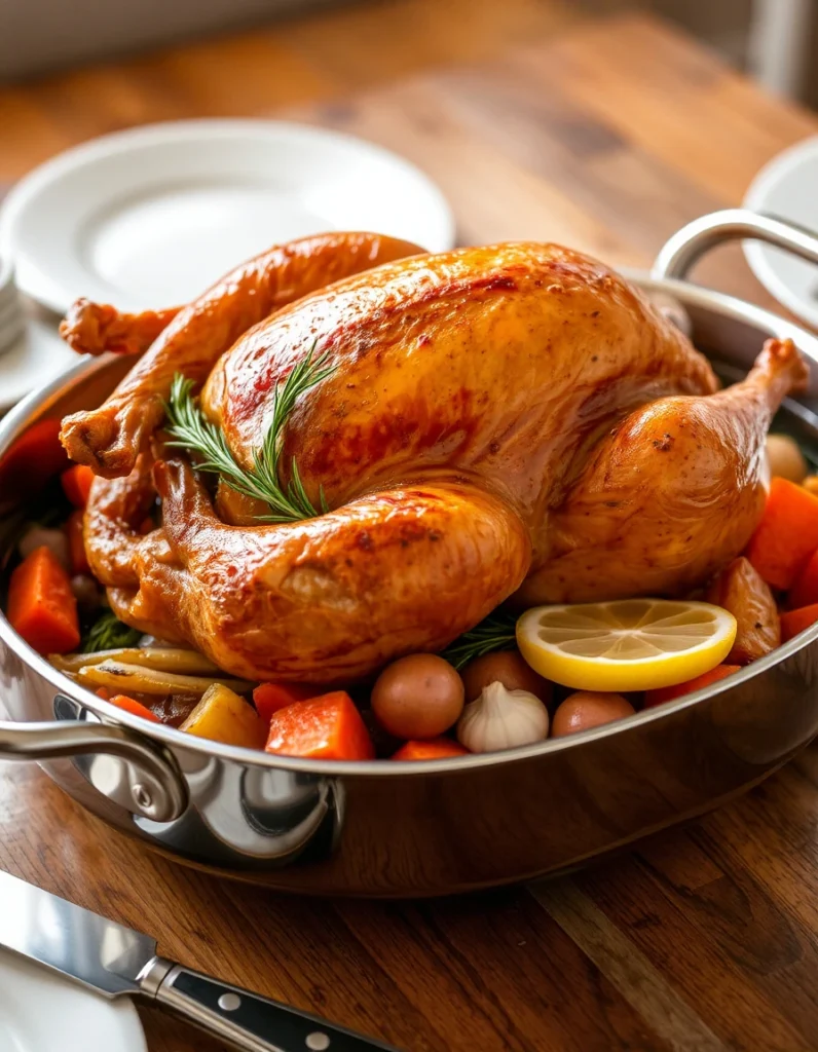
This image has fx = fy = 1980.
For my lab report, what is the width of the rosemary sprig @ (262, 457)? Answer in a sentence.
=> The breadth of the rosemary sprig @ (262, 457) is about 60 millimeters.
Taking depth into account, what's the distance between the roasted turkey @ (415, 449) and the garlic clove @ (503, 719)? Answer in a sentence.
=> distance from the roasted turkey @ (415, 449) to the garlic clove @ (503, 719) is roughly 105 millimeters
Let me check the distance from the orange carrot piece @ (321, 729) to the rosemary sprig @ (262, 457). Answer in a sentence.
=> The segment joining the orange carrot piece @ (321, 729) and the rosemary sprig @ (262, 457) has a length of 109 millimeters.
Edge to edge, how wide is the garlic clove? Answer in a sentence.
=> The real-world width of the garlic clove is close to 33 millimeters.
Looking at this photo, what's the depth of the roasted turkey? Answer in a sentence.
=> The image puts the roasted turkey at a depth of 727 millimeters.
